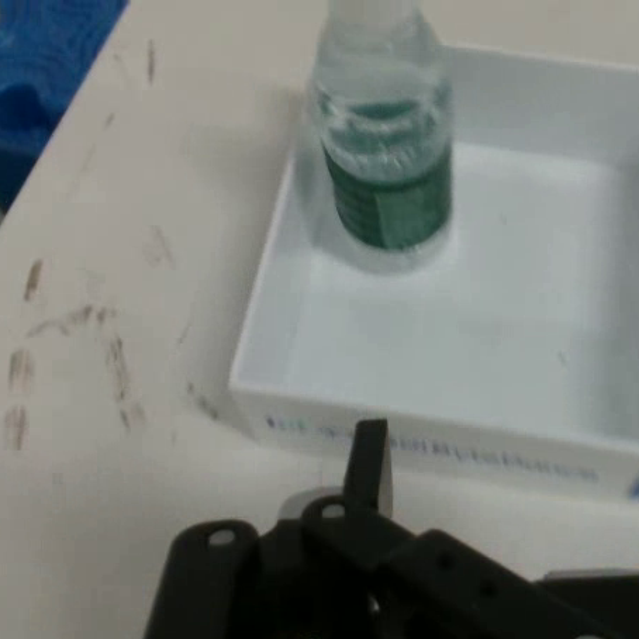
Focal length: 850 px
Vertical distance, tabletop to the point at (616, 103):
5.4 cm.
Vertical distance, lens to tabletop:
40.8 cm.
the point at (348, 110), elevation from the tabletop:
13.2 cm.
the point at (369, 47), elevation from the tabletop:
15.9 cm.
